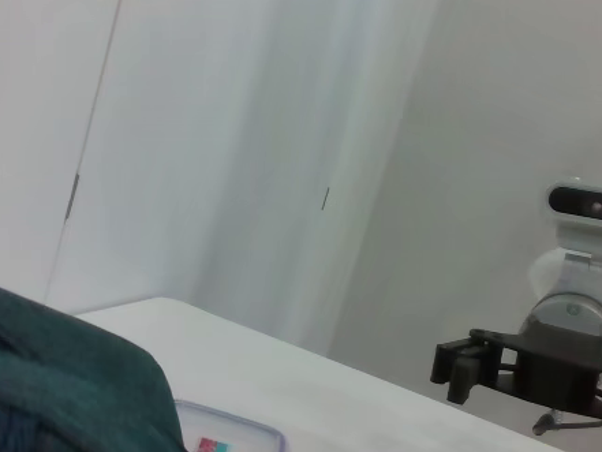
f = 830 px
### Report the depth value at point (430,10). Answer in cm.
173.8cm.

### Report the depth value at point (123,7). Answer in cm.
76.1cm.

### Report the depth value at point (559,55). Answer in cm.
170.6cm.

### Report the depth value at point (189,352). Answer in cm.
83.8cm.

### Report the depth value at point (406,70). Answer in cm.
170.6cm.

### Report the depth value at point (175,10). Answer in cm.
84.0cm.

